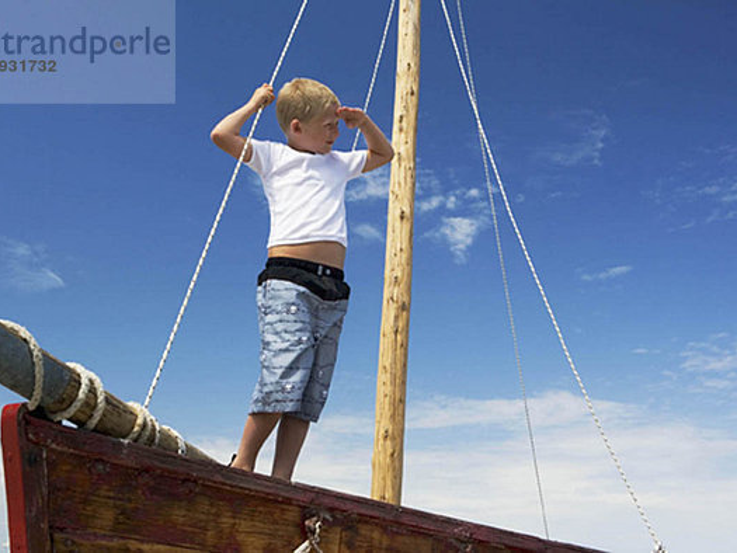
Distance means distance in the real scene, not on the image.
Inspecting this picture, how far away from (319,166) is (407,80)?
3425 mm

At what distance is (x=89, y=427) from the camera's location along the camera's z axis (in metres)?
2.26

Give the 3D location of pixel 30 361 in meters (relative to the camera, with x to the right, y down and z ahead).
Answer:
(-0.98, 0.25, 2.08)

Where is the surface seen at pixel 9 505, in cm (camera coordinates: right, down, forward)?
(-106, 68, 213)

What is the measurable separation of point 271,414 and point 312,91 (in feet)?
5.17

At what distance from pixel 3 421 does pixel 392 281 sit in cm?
431

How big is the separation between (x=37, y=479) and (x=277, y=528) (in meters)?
0.87

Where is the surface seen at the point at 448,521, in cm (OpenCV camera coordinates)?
(34, 105, 304)

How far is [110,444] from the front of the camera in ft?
7.45

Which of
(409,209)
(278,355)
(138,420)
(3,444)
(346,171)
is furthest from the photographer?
(409,209)

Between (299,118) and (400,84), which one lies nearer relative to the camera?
(299,118)

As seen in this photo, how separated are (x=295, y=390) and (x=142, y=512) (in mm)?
933

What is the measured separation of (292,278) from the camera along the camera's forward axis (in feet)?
10.7

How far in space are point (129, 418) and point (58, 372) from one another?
36 centimetres

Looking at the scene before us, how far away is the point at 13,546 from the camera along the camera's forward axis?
2.16 m

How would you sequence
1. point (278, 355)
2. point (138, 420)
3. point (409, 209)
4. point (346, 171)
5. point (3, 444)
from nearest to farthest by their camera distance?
point (3, 444) < point (138, 420) < point (278, 355) < point (346, 171) < point (409, 209)

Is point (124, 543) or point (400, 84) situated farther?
point (400, 84)

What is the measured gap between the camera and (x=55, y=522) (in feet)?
7.16

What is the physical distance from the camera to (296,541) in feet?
8.71

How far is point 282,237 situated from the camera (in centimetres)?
341

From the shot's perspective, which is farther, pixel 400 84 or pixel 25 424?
pixel 400 84

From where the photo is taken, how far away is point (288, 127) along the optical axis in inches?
142

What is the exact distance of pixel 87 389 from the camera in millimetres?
2233
